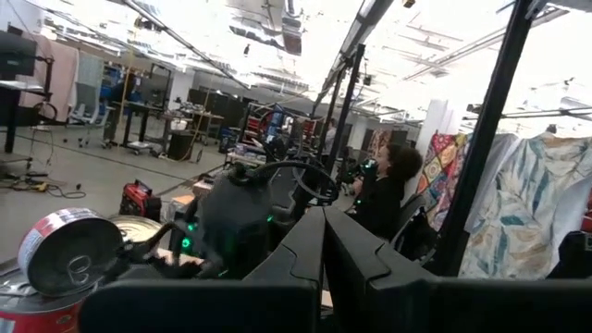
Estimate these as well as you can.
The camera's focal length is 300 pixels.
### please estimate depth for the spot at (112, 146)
about 4.92 m

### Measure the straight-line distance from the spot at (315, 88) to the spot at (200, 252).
about 4.73 m

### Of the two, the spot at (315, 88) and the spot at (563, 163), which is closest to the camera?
the spot at (563, 163)

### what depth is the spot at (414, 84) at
about 4.54 m

